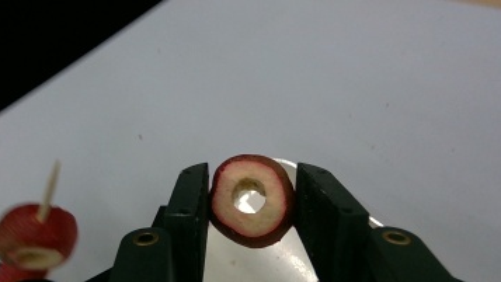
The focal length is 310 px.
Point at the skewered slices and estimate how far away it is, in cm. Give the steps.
Pixel: (35, 235)
Edges: (7, 213), (58, 265)
Size in the image = √((58 - 7)² + (265 - 213)²) = 73 px
True size ≈ 2.9 cm
Depth = focal length · true size / size in the image = 310 · 2.9 / 73 = 12.3 cm
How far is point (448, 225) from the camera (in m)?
0.17
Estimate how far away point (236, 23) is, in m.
0.35
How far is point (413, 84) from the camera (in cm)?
23.5
